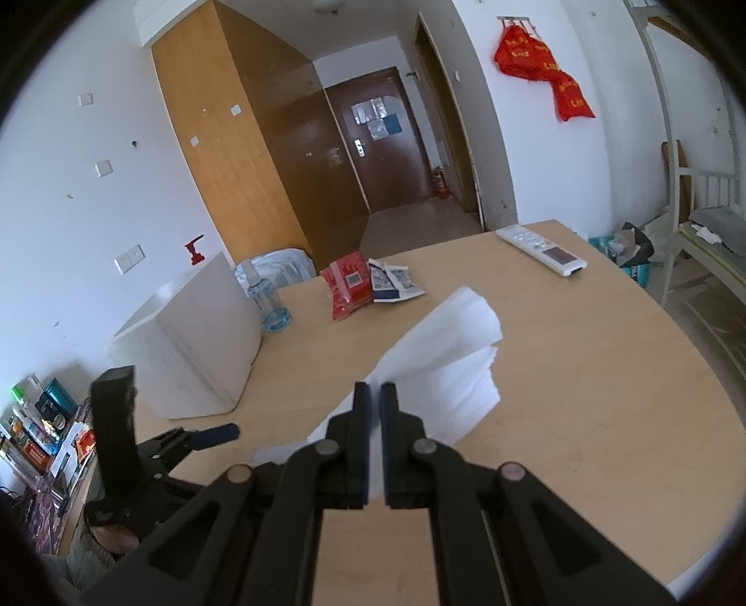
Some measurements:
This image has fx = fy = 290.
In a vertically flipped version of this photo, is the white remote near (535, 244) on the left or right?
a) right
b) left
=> a)
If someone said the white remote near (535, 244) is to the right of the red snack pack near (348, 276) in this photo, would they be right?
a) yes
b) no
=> a)
